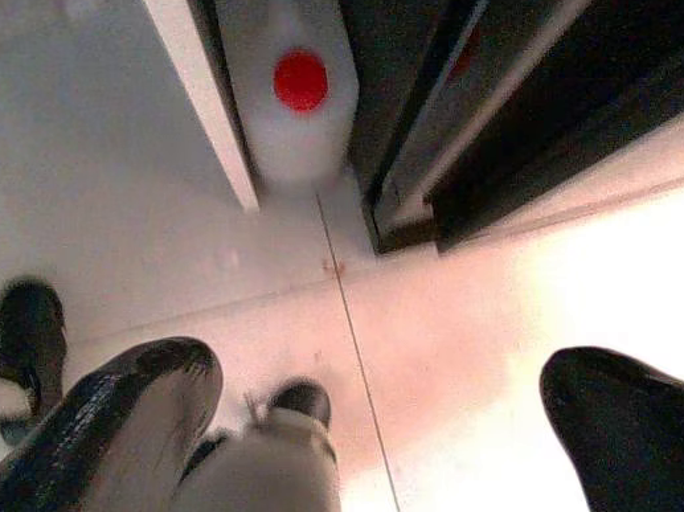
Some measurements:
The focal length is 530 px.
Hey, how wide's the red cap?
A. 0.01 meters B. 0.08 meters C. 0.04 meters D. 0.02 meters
C
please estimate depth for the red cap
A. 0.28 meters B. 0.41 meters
B
